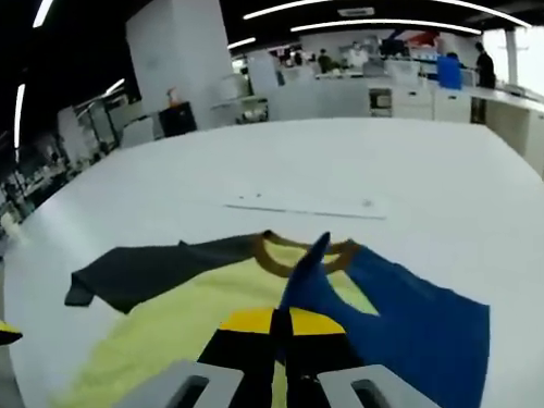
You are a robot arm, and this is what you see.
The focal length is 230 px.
collar visible?

yes

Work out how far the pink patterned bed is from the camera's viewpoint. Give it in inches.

no pink patterned bed visible

Are the camera and the point at (195, 247) separated by more than 30 inches?

no

Find the blue sleeve. Give the pixel, then the depth in inches.

(410, 319), 6.8 inches

Where in the image can you see a thin pale strip?

(307, 207)

